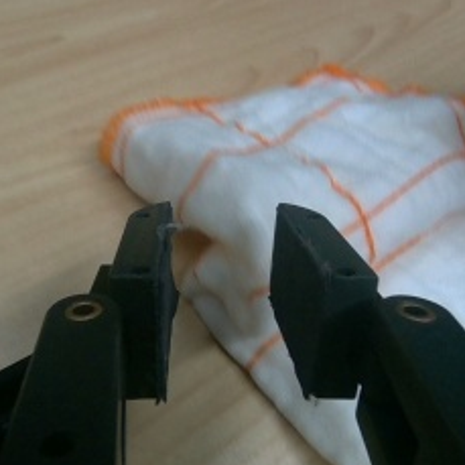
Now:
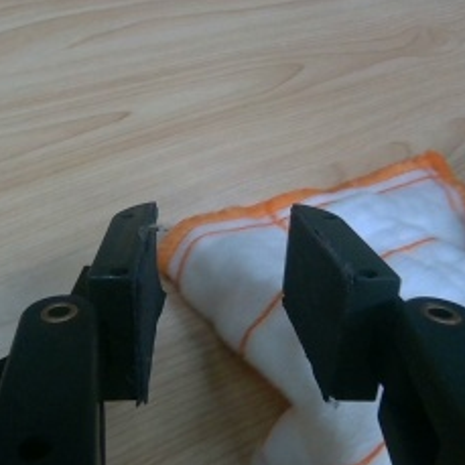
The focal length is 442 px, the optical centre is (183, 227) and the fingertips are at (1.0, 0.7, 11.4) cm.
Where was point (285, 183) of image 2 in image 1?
[206, 83]
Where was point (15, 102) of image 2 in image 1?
out of view
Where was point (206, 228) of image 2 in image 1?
[138, 117]
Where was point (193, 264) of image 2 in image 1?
[131, 151]
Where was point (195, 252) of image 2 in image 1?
[131, 141]
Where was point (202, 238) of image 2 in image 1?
[136, 128]
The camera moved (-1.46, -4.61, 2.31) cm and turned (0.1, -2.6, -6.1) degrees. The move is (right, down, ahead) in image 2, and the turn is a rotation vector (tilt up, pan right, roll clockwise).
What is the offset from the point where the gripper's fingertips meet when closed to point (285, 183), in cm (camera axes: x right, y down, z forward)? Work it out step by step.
Same point in image 1: (206, 83)
Lens distortion: small
With the camera's turn undone = (206, 83) rotated by (-0.1, 2.6, 6.1) degrees = (241, 88)
Shift in y = 88 − 183 = -95 px
Pixels from centre = 88 − 227 = -139 px
Depth = (focal length × move down − pixels from centre × move ahead) ÷ shift = (442 × (-4.61) − (-139) × 2.31) ÷ (-95) = (-2037.62 − (-321.09)) ÷ (-95) = -1716.53 ÷ (-95) = 18.1 cm
Right of the camera = (x − centre x) × depth ÷ focal length = (285 − 183) × 18.1 ÷ 442 = 4.2 cm
Down from the camera = (y − centre y) × depth ÷ focal length = (183 − 227) × 18.1 ÷ 442 = -1.8 cm
Offset = (right, down, depth) − fingertips = (4.2, -1.8, 18.1) − (1.0, 0.7, 11.4) = (3.2, -2.5, 6.7) cm
Between the fingers? no
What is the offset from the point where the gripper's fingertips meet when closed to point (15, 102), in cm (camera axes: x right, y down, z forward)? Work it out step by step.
Same point in image 1: out of view, so can't triangulate
Depth ≈ 18.0 cm
Right of the camera = (x − centre x) × depth ÷ focal length = (15 − 183) × 18.0 ÷ 442 = -6.8 cm
Down from the camera = (y − centre y) × depth ÷ focal length = (102 − 227) × 18.0 ÷ 442 = -5.1 cm
Offset = (right, down, depth) − fingertips = (-6.8, -5.1, 18.0) − (1.0, 0.7, 11.4) = (-7.8, -5.8, 6.6) cm
Between the fingers? no
